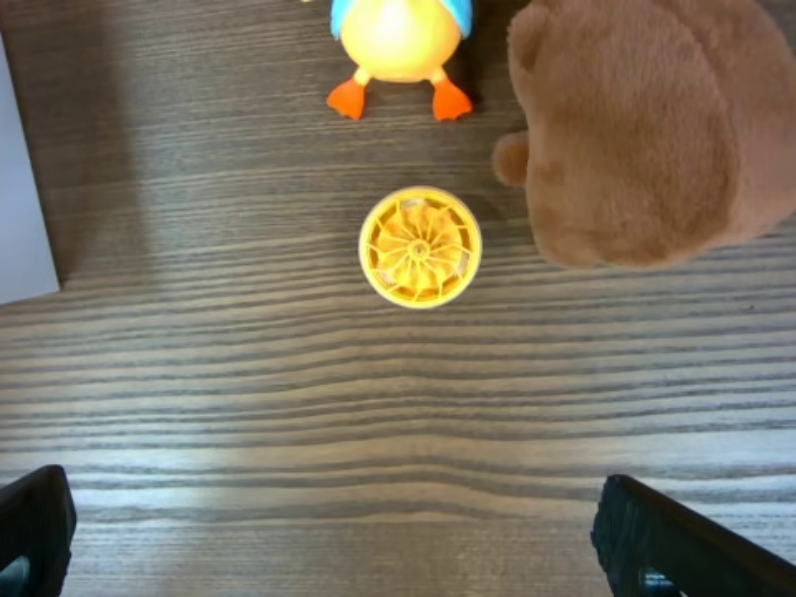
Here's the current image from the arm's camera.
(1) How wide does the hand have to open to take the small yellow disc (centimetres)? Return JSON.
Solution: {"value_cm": 5.1}
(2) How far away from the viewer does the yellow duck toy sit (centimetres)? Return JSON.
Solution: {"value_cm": 20.0}
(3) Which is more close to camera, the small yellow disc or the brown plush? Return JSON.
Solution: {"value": "brown plush"}
